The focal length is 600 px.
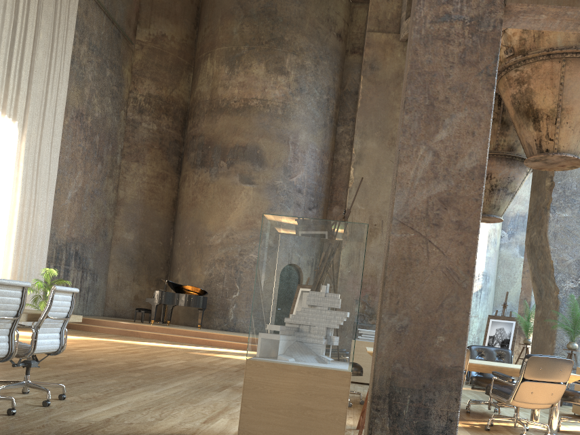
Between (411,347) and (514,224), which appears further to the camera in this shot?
(514,224)

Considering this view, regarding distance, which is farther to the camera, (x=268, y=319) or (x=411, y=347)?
(x=268, y=319)

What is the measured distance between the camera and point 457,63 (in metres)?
4.37

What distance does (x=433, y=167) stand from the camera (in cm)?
426

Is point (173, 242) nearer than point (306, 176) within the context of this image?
No

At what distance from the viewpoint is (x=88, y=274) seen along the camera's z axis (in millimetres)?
17287

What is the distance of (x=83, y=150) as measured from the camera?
16.7 meters

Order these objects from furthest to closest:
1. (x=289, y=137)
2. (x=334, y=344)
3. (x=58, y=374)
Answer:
(x=334, y=344)
(x=289, y=137)
(x=58, y=374)

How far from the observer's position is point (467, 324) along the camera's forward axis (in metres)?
4.04

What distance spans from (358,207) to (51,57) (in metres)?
8.24

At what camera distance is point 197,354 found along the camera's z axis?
11973mm

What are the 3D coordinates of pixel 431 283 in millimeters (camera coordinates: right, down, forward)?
(984, 455, 4118)

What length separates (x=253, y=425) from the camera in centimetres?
319

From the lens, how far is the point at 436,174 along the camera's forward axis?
13.9ft

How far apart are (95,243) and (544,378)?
14.4 meters

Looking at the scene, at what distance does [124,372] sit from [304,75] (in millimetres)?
13377

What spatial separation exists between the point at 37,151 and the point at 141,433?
11328 mm

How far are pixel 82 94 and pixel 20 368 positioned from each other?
35.7ft

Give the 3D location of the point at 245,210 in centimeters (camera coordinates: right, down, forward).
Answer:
(-134, -20, 1823)

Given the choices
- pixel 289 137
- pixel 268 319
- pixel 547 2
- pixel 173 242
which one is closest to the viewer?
pixel 547 2

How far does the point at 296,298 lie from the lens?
58.7m

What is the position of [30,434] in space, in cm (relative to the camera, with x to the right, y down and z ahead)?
(-174, 145, 387)

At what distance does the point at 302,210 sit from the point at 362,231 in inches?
1219
